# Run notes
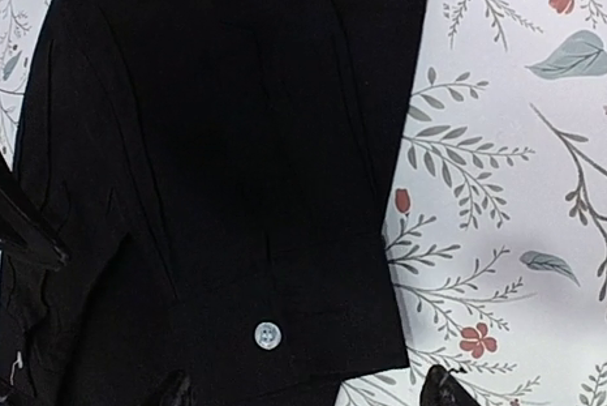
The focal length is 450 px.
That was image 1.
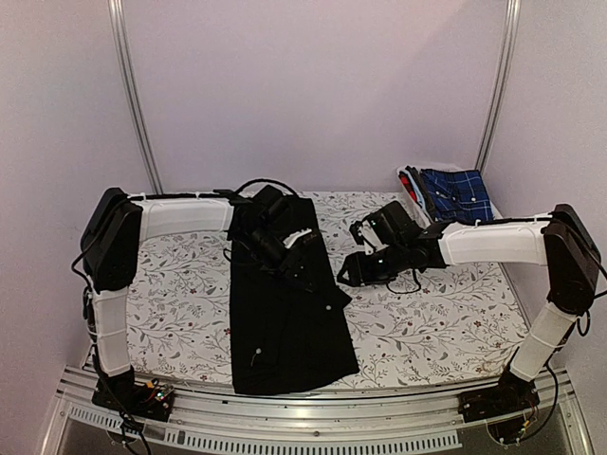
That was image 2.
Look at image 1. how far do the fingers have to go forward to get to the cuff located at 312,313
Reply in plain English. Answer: The fingertips would draw even with the cuff located at 312,313 after a forward move of 6.6 cm.
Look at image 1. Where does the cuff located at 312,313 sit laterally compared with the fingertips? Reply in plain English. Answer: The left/right gap between the gripper fingers and the cuff located at 312,313 measures 0.3 cm right.
